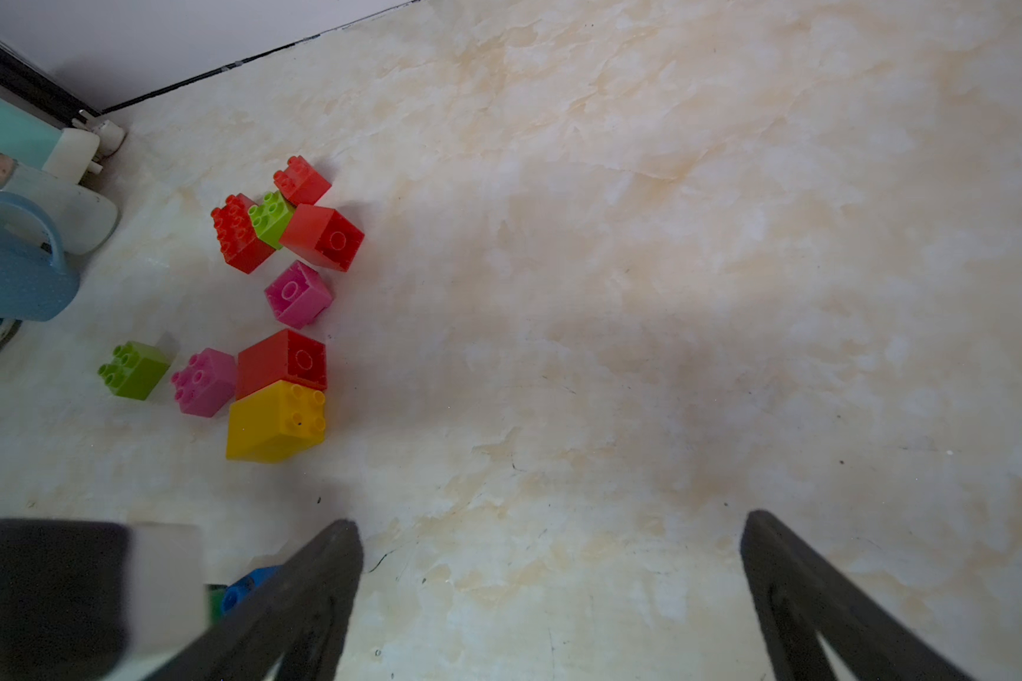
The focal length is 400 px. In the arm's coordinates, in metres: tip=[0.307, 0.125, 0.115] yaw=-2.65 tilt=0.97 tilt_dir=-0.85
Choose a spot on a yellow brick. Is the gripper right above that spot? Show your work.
Yellow brick: at (275, 421)
Going straight down, the gripper lands at: (622, 535)
Error right in the picture ≈ -0.190 m
Error up in the picture ≈ 0.052 m
Picture right, in the arm's axes = (cos(yaw), sin(yaw)) = (cos(-2.65), sin(-2.65)) = (-0.882, -0.472)
Picture up, in the arm's axes = (-sin(yaw), cos(yaw)) = (0.472, -0.882)
Move = error right · picture right + error up · picture up = -0.190 · (-0.882, -0.472) + 0.052 · (0.472, -0.882) = (0.192, 0.044) m
Goal = tip + move = (0.307, 0.125) + (0.192, 0.044) = (0.499, 0.169) m
Length of the move = √(0.192² + 0.044²) = 0.197 m
Lined up (within 0.02 m)? 0.197 ≥ 0.02, so no
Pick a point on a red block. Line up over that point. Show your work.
Red block: at (282, 362)
Going straight down, the gripper lands at: (622, 535)
Error right in the picture ≈ -0.197 m
Error up in the picture ≈ 0.085 m
Picture right, in the arm's axes = (cos(yaw), sin(yaw)) = (cos(-2.65), sin(-2.65)) = (-0.882, -0.472)
Picture up, in the arm's axes = (-sin(yaw), cos(yaw)) = (0.472, -0.882)
Move = error right · picture right + error up · picture up = -0.197 · (-0.882, -0.472) + 0.085 · (0.472, -0.882) = (0.214, 0.018) m
Goal = tip + move = (0.307, 0.125) + (0.214, 0.018) = (0.521, 0.143) m
Length of the move = √(0.214² + 0.018²) = 0.215 m
Lined up to begin with (within 0.02 m)? 0.215 ≥ 0.02, so no
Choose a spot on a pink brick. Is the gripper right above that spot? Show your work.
Pink brick: at (297, 293)
Going straight down, the gripper lands at: (622, 535)
Error right in the picture ≈ -0.213 m
Error up in the picture ≈ 0.138 m
Picture right, in the arm's axes = (cos(yaw), sin(yaw)) = (cos(-2.65), sin(-2.65)) = (-0.882, -0.472)
Picture up, in the arm's axes = (-sin(yaw), cos(yaw)) = (0.472, -0.882)
Move = error right · picture right + error up · picture up = -0.213 · (-0.882, -0.472) + 0.138 · (0.472, -0.882) = (0.253, -0.021) m
Goal = tip + move = (0.307, 0.125) + (0.253, -0.021) = (0.560, 0.104) m
Length of the move = √(0.253² + (-0.021)²) = 0.254 m
Lined up (within 0.02 m)? 0.254 ≥ 0.02, so no
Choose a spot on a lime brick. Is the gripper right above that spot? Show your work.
Lime brick: at (270, 219)
Going straight down, the gripper lands at: (622, 535)
Error right in the picture ≈ -0.265 m
Error up in the picture ≈ 0.209 m
Picture right, in the arm's axes = (cos(yaw), sin(yaw)) = (cos(-2.65), sin(-2.65)) = (-0.882, -0.472)
Picture up, in the arm's axes = (-sin(yaw), cos(yaw)) = (0.472, -0.882)
Move = error right · picture right + error up · picture up = -0.265 · (-0.882, -0.472) + 0.209 · (0.472, -0.882) = (0.332, -0.059) m
Goal = tip + move = (0.307, 0.125) + (0.332, -0.059) = (0.639, 0.066) m
Length of the move = √(0.332² + (-0.059)²) = 0.337 m
Lined up (within 0.02 m)? 0.337 ≥ 0.02, so no
